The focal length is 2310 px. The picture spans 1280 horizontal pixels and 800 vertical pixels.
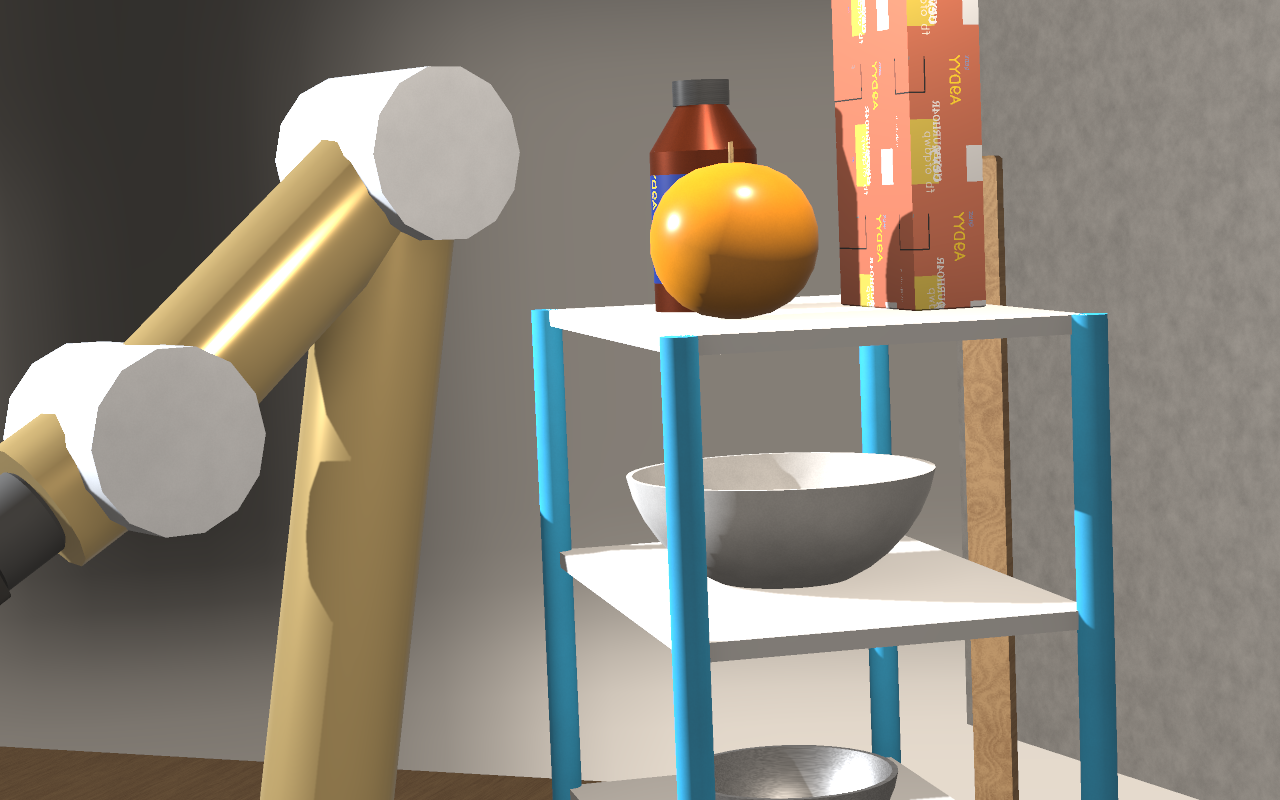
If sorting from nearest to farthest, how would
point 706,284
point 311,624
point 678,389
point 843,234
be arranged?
point 678,389 < point 706,284 < point 843,234 < point 311,624

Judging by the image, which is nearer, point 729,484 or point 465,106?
point 729,484

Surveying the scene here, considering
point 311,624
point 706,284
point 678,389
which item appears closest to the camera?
point 678,389

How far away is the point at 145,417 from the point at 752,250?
394 millimetres

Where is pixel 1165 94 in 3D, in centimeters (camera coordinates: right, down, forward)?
(126.5, -73.5, 556.4)

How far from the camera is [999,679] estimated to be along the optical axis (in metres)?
3.145

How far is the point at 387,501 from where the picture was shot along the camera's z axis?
56.33 inches

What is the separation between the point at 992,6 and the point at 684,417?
5357 millimetres

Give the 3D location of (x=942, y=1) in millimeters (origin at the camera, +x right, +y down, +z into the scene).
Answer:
(146, -193, 1119)

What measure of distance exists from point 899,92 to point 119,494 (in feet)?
1.594

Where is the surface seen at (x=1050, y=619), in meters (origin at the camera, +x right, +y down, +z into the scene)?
(0.187, 0.100, 1.054)

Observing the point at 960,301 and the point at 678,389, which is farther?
the point at 960,301

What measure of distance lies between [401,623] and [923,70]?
52.7 cm

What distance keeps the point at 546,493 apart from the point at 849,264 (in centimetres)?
22.4

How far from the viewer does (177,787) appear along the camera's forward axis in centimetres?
617.1

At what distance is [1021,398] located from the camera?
243.43 inches

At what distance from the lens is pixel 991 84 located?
6198 millimetres

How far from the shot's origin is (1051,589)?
6.127 m

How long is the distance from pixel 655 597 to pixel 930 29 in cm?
30.7

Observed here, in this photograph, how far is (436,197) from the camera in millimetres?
1422

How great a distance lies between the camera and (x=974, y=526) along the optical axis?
3.137 m

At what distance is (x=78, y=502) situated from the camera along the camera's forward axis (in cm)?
128.7
